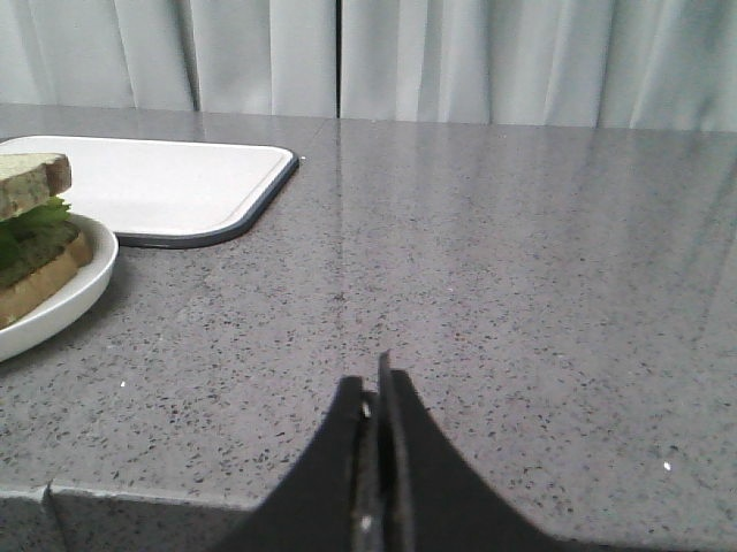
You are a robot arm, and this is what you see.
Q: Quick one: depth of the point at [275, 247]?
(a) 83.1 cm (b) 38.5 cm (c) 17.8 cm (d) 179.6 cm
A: (b)
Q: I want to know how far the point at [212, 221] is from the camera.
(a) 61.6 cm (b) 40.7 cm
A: (b)
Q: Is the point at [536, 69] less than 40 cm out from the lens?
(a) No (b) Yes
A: (a)
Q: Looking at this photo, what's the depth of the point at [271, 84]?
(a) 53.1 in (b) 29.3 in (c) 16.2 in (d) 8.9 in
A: (b)
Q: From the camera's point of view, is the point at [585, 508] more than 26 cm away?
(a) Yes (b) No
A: (b)
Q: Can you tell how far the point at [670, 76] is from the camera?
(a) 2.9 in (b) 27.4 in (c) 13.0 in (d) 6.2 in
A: (b)
